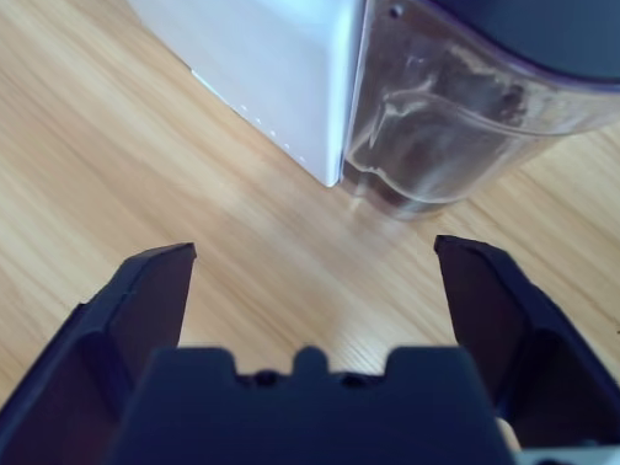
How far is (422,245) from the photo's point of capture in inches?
9.32

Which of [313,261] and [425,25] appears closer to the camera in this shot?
[425,25]

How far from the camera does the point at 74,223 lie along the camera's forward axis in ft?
0.809

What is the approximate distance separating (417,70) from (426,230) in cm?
15.4

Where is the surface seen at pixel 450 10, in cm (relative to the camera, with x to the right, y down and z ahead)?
(2.8, -4.4, 7.6)

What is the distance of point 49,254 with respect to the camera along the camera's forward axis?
0.801 feet

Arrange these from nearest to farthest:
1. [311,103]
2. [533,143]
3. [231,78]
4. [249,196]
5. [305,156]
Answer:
1. [533,143]
2. [311,103]
3. [231,78]
4. [305,156]
5. [249,196]

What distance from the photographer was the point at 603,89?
0.241 feet

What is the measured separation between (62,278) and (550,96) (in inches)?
10.90

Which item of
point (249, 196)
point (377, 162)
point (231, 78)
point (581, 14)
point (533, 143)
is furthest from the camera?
point (249, 196)

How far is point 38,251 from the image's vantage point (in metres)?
0.245

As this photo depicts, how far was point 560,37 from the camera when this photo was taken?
0.244 feet

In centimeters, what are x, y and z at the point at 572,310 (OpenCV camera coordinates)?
(16.6, 4.9, 22.8)

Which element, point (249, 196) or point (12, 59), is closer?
point (249, 196)

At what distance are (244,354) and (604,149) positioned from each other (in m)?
0.270

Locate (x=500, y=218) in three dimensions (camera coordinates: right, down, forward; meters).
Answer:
(0.123, -0.009, 0.238)

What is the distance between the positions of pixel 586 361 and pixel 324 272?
175 millimetres

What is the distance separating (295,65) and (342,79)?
0.019 m

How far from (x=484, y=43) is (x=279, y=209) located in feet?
0.583

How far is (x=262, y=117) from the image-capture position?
0.715 feet

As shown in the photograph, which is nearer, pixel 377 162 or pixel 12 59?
pixel 377 162

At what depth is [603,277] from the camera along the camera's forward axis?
229 millimetres

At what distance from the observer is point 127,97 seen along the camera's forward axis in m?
0.258
